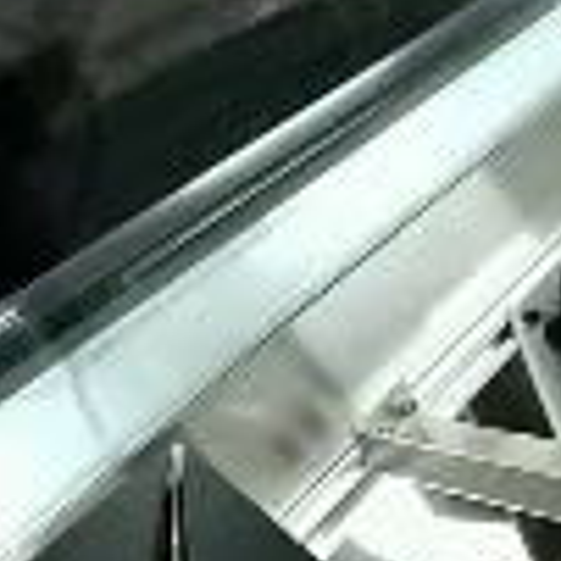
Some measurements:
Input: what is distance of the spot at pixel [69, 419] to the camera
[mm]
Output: Approximately 430 mm.
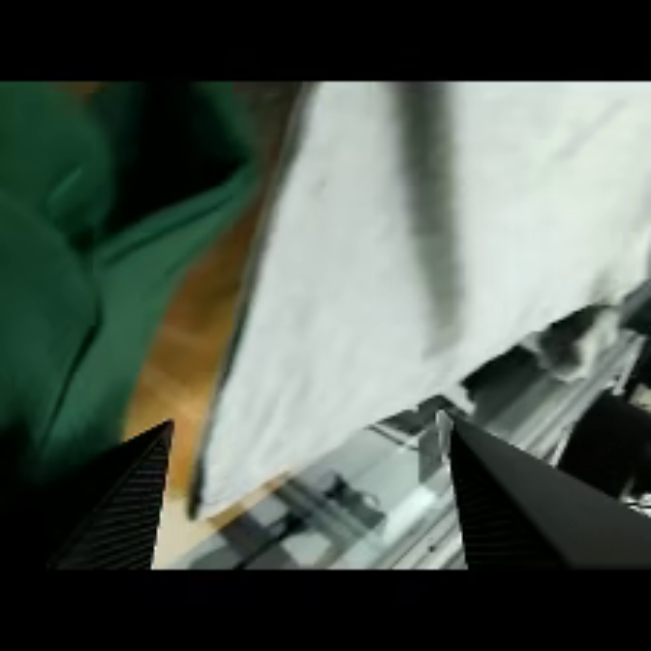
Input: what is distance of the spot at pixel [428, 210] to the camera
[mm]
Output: Approximately 284 mm.
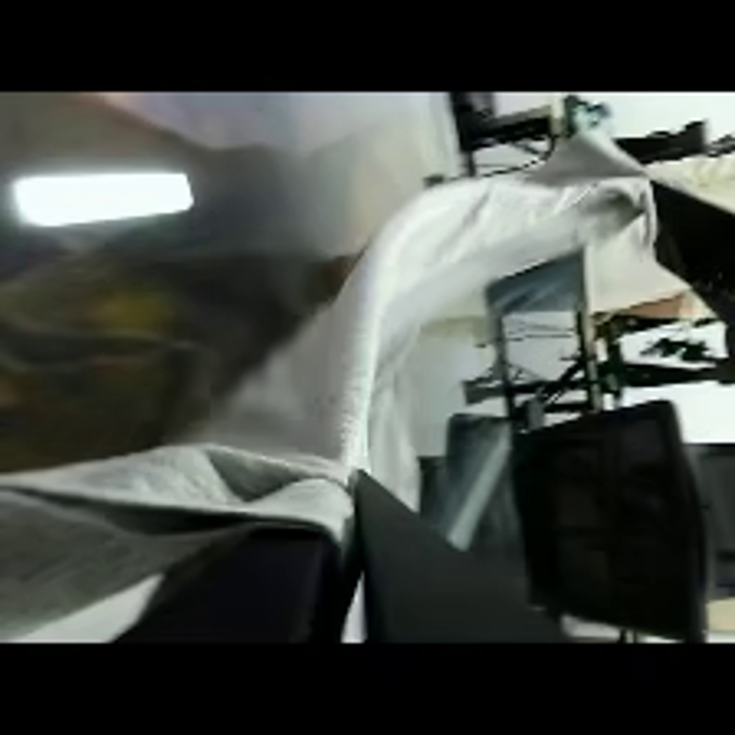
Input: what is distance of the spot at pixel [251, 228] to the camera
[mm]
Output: Approximately 515 mm.
